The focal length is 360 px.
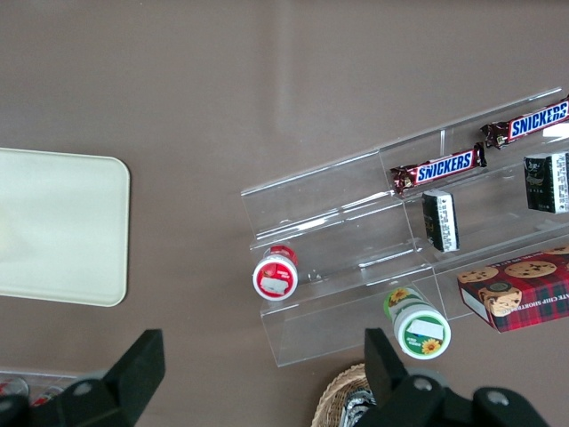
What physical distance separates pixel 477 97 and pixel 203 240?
498 millimetres

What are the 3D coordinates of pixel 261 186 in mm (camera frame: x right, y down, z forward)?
(-46, -40, 582)

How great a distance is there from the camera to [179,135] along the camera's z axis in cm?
58.3

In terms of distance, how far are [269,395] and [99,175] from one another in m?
0.483

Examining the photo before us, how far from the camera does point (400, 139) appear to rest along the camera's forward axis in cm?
56.3

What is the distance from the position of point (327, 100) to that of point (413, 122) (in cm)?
14.1

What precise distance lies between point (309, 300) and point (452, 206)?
261 millimetres

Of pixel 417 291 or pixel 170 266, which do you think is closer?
pixel 417 291

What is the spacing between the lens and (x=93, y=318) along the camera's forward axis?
2.077ft

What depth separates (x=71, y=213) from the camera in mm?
611

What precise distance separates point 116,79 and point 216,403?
22.99 inches

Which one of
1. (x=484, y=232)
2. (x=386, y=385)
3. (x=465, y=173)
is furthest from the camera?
(x=484, y=232)

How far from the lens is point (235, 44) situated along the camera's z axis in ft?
1.832

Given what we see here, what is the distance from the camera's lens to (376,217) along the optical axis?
0.579m

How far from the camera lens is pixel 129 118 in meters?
0.585

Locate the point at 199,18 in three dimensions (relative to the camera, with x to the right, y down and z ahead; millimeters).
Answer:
(-142, -302, 557)

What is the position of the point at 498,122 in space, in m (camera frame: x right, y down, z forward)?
(0.310, -0.132, 0.529)

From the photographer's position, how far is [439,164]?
1.573 feet

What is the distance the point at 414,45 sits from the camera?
548 mm

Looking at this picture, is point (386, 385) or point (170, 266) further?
point (170, 266)

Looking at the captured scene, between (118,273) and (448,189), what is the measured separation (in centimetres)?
56.6

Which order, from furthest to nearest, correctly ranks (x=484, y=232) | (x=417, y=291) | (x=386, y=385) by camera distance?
1. (x=484, y=232)
2. (x=417, y=291)
3. (x=386, y=385)

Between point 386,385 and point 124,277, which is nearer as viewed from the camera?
point 386,385
